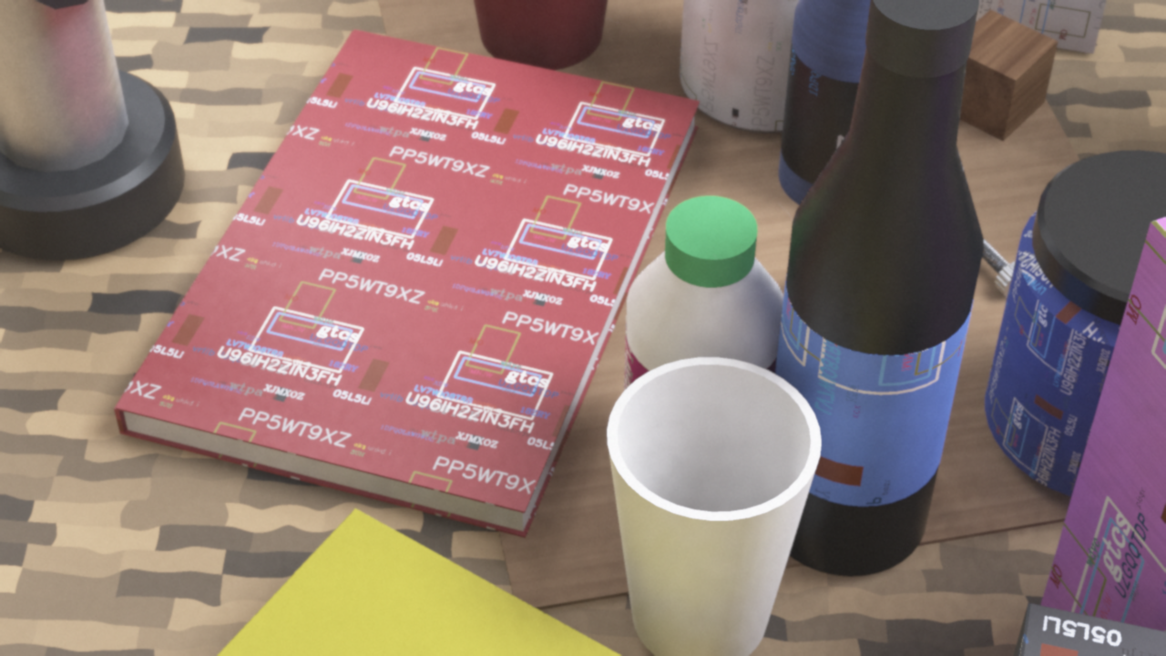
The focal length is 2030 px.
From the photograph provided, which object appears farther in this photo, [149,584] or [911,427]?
[149,584]

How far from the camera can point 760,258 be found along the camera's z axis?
2.704 feet

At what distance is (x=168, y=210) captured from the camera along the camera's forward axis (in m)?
0.836

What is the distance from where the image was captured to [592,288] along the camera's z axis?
791 millimetres

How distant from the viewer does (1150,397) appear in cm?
59.6

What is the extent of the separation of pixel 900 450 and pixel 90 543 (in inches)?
11.38

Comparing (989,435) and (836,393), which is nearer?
(836,393)

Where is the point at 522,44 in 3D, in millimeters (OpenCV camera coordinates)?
(-27, -125, 892)

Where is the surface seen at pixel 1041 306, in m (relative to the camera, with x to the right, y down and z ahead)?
(0.156, -0.007, 0.689)

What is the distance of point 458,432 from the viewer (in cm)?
74.0

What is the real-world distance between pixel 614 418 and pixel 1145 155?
0.219m

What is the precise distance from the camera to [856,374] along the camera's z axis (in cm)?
64.0

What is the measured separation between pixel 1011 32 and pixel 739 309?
27.1cm

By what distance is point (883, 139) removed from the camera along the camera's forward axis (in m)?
0.589

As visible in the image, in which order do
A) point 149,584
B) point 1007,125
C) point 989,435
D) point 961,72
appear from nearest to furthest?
point 961,72 → point 149,584 → point 989,435 → point 1007,125

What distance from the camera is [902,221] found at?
0.602 m

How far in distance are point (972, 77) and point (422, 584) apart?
1.152 feet

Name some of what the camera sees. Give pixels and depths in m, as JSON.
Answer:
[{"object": "block", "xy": [1005, 75], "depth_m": 0.851}, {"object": "bottle", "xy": [884, 292], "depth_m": 0.613}]
